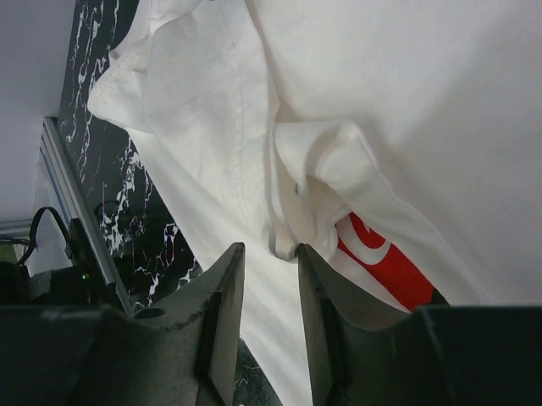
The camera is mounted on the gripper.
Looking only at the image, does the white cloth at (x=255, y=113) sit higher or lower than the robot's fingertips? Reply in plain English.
The white cloth at (x=255, y=113) is higher in the image.
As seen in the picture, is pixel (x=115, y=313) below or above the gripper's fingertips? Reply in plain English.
In the picture, pixel (x=115, y=313) is below the gripper's fingertips.
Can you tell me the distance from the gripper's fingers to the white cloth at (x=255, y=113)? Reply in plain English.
The fingertips are 7.4 cm from the white cloth.
